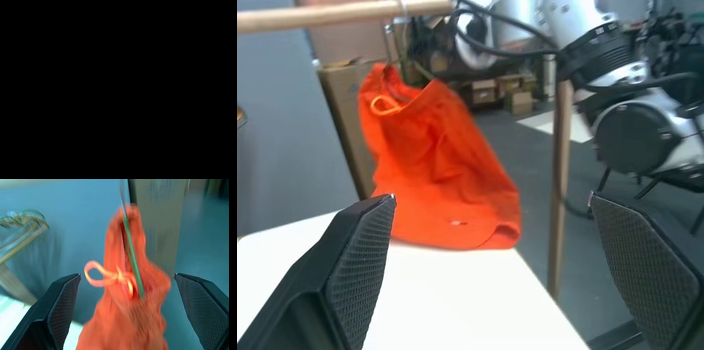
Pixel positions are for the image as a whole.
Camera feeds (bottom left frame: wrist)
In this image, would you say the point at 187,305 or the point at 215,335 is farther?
the point at 187,305

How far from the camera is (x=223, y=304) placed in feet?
0.210

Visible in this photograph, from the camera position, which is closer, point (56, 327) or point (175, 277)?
point (56, 327)

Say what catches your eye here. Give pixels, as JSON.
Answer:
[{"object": "wire hanger", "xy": [132, 255]}]

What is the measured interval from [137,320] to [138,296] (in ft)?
0.063

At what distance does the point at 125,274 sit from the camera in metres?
0.120

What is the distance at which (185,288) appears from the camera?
94 mm

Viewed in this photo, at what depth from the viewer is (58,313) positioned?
0.223 ft

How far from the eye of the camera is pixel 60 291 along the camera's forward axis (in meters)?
0.073

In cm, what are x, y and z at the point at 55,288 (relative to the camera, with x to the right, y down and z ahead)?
(-3.1, 1.3, 7.6)

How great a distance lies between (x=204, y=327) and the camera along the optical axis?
0.073 metres

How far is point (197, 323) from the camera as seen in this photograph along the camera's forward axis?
0.258 feet

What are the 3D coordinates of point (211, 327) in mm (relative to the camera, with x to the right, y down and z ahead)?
(48, 31, 69)

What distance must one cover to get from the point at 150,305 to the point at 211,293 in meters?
0.045

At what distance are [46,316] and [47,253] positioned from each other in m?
0.559

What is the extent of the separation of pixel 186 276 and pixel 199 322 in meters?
0.030

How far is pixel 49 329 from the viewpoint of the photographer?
6.1 cm
